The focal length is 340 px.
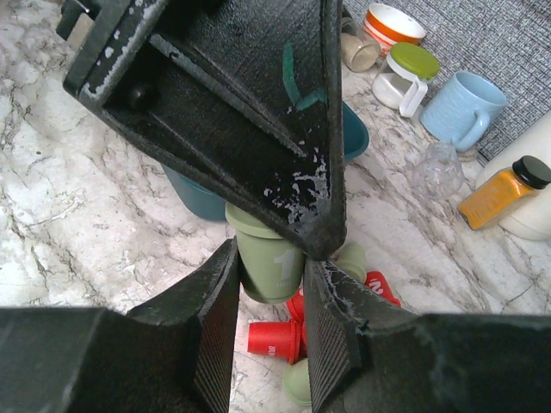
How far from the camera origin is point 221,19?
3.25 inches

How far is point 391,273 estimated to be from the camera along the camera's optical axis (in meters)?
0.383

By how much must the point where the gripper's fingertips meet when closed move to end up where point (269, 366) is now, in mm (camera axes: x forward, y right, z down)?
(143, -1, 119)

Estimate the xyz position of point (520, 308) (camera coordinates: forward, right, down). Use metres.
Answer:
(0.404, 0.294, 0.121)

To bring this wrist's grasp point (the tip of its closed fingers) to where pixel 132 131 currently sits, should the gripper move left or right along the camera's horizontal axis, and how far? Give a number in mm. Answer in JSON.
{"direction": "left", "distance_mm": 32}

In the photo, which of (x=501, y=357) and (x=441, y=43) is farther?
(x=441, y=43)

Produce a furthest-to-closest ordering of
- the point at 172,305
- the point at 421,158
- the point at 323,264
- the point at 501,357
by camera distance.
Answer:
the point at 421,158 > the point at 323,264 > the point at 172,305 > the point at 501,357

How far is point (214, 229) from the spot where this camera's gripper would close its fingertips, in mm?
214

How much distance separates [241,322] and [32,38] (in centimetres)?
53.7

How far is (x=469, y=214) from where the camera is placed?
0.456 metres

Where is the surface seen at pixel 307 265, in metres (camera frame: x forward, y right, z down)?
(0.109, 0.010, 0.018)

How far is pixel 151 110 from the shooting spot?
0.092 m

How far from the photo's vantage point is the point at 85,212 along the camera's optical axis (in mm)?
327

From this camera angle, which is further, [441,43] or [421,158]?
[441,43]

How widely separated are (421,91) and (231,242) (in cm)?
49.1

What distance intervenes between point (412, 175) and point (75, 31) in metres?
0.476

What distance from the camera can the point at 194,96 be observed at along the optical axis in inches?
3.55

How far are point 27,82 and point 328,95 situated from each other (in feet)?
1.501

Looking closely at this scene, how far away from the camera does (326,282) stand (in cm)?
9.5

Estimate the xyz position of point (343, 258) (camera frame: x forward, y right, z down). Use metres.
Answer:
(0.345, 0.068, 0.051)

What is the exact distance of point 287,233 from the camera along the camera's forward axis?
10.7cm

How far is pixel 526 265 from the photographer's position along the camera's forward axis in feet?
1.470

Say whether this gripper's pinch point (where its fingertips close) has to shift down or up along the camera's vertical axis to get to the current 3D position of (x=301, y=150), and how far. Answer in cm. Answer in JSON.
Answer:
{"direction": "up", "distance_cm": 3.4}

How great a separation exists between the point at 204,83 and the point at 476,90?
586 millimetres

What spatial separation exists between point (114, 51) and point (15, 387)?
71mm

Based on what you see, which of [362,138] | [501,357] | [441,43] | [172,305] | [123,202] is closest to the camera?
[501,357]

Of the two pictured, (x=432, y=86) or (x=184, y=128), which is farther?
(x=432, y=86)
